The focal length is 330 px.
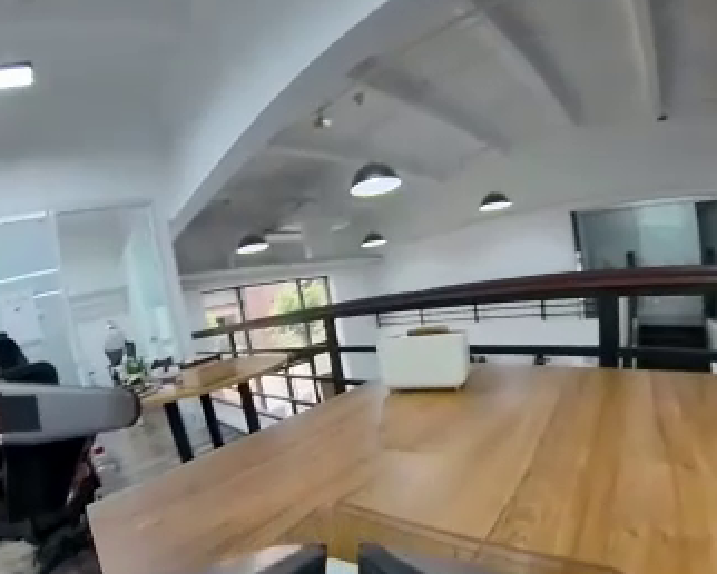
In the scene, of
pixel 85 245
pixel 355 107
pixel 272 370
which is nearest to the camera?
pixel 272 370

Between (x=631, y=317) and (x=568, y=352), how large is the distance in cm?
493.3

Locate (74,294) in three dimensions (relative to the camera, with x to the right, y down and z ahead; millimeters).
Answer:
(-2645, -83, 2626)

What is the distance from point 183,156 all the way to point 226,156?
940 mm

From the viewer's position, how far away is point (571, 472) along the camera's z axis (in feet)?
1.179

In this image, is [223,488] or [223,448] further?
[223,448]

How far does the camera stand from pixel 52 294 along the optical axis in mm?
2443

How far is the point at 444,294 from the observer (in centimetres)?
126.0

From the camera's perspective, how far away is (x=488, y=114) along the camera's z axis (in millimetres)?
5135

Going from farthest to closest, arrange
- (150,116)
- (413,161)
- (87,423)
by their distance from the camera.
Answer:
(413,161) → (150,116) → (87,423)

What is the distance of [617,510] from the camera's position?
0.266m

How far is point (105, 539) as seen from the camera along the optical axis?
0.995ft

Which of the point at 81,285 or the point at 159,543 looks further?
the point at 81,285

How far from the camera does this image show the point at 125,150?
3109 mm

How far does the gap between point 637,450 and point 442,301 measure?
91.1 centimetres

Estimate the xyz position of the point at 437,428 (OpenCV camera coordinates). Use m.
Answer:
(0.150, 0.253, 0.573)

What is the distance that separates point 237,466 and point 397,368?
44.2 centimetres

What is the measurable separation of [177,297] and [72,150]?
6.119 ft

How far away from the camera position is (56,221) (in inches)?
102.22

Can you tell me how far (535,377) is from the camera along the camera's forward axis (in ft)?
2.549

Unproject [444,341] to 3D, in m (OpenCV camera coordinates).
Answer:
(0.196, 0.119, 0.756)

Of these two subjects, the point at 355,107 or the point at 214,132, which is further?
the point at 355,107

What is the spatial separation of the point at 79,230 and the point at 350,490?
12.020 feet
